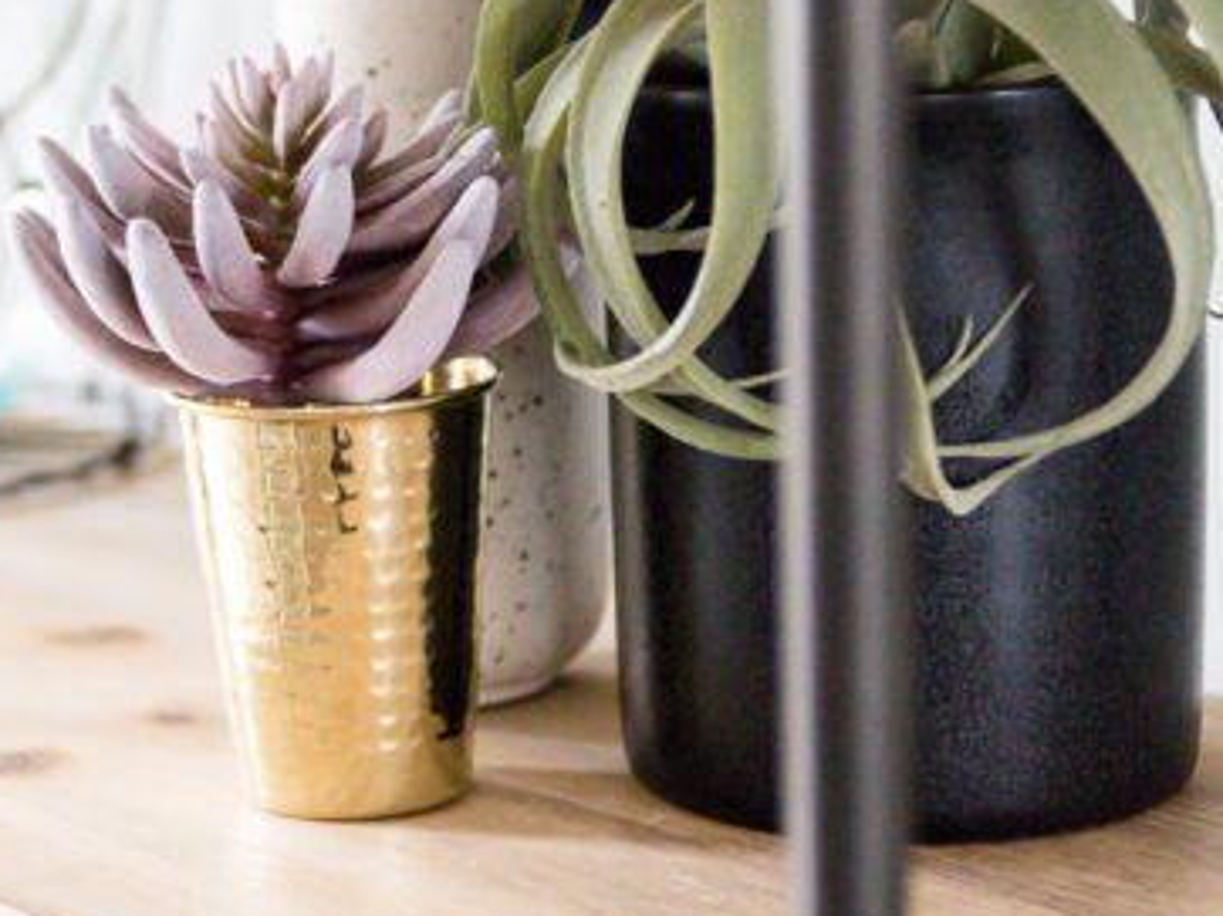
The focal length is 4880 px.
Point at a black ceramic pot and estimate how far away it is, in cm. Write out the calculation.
Location: (991, 579)
Opposite edges: (917, 829), (998, 92)
Apparent size = sqrt((998 - 917)**2 + (829 - 92)**2) = 741 px
Real size ~ 20.3 cm
Depth = focal length * real size / apparent size = 4880 * 20.3 / 741 = 133.7 cm
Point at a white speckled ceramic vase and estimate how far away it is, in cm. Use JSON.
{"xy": [532, 400], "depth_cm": 148.7}
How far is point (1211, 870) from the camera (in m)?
1.329
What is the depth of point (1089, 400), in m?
1.327
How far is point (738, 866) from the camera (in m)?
1.338
